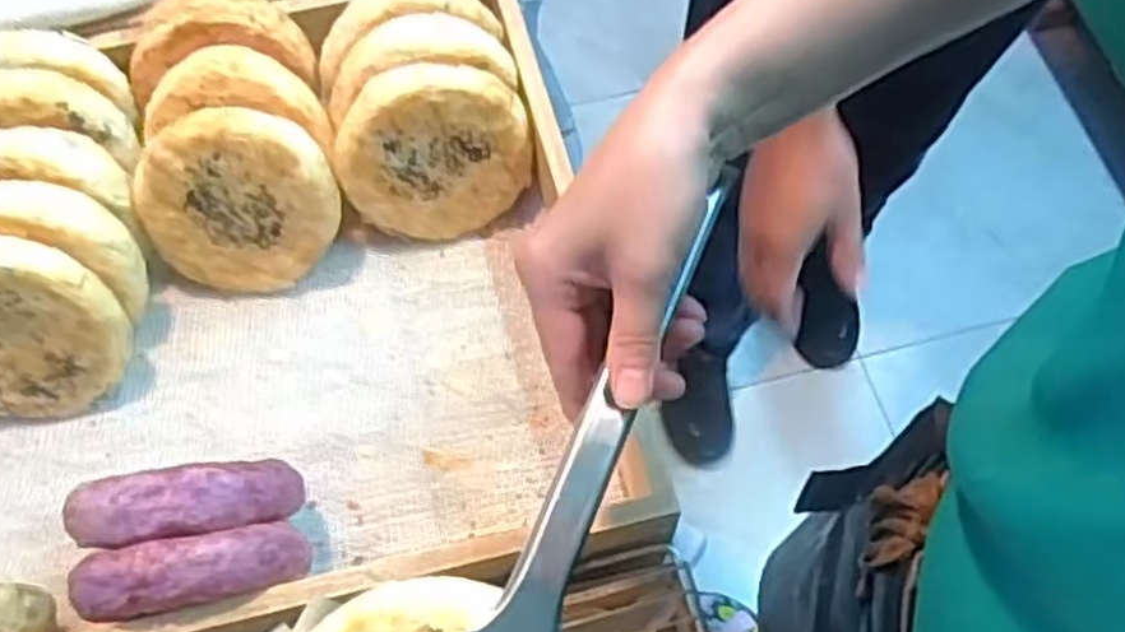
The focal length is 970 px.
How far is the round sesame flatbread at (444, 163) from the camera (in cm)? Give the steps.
Endpoints: (330, 156), (534, 156)
Physical span ≈ 12.6 cm
Span in pixels = 534 - 330 = 204 px
Depth = focal length · physical span / span in pixels = 970 · 12.6 / 204 = 59.9 cm
